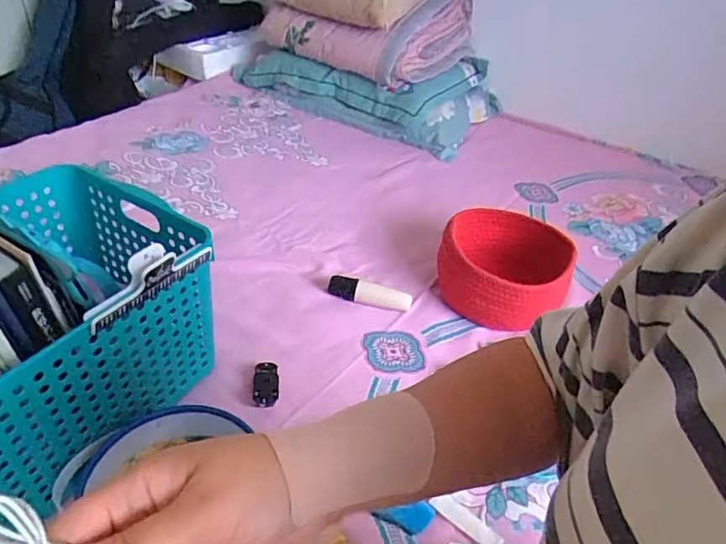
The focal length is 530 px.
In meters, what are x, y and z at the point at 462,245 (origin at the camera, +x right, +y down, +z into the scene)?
(0.164, -0.043, 0.877)

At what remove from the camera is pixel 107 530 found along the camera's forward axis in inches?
8.73

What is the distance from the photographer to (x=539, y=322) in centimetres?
40.1

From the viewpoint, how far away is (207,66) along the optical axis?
5.170 ft

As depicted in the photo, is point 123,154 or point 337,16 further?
point 337,16

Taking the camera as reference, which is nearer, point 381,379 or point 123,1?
point 381,379

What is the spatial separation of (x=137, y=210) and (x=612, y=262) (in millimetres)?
806

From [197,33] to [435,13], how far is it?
764 millimetres

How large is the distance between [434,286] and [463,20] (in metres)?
0.826

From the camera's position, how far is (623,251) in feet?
3.320

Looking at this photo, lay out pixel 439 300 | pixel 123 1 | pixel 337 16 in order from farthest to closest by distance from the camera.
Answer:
1. pixel 123 1
2. pixel 337 16
3. pixel 439 300

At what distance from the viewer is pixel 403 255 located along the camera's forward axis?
0.946 m

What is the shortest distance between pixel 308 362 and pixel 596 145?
1021 millimetres

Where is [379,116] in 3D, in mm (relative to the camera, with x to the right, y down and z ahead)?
(40, -381, 1304)

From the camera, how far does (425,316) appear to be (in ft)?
2.736

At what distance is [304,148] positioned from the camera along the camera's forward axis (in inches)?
48.41

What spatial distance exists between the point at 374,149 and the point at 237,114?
1.185 feet

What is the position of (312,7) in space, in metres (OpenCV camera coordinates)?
(-0.123, -0.640, 1.294)

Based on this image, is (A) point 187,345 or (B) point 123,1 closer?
(A) point 187,345

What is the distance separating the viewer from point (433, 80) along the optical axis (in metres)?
1.337

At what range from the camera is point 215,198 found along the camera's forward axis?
103.1cm

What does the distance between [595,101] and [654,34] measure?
24.1 cm

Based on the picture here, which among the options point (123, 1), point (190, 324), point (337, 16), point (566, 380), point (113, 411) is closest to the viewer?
point (566, 380)
